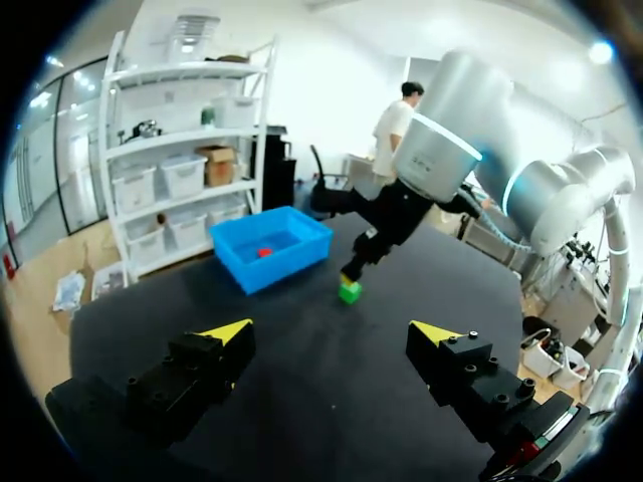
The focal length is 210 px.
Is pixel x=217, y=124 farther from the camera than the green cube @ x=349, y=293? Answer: yes
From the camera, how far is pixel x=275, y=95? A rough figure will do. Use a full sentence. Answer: From the lens, pixel x=275, y=95 is about 5 ft away.
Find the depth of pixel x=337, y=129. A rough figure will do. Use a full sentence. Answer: Pixel x=337, y=129 lies at roughly 8 ft from the camera.
